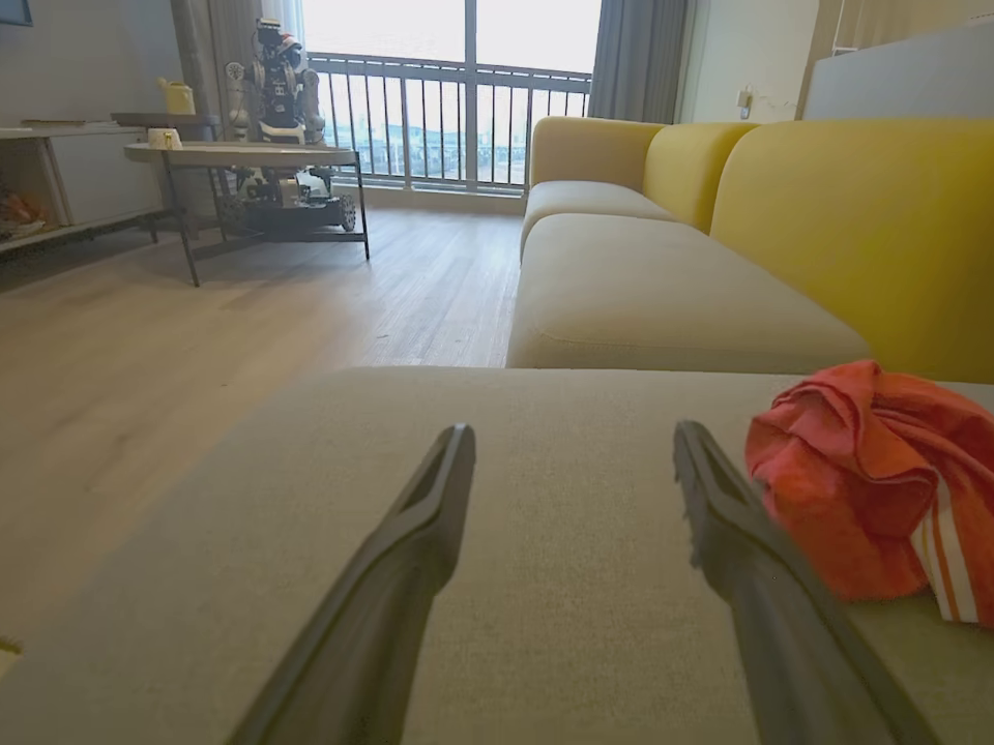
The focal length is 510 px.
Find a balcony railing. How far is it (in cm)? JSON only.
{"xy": [407, 107], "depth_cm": 349.8}
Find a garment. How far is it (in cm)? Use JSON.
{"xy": [917, 500], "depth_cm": 25.9}
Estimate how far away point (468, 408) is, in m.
0.440
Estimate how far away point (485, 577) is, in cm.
27.5
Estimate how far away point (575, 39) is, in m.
3.360
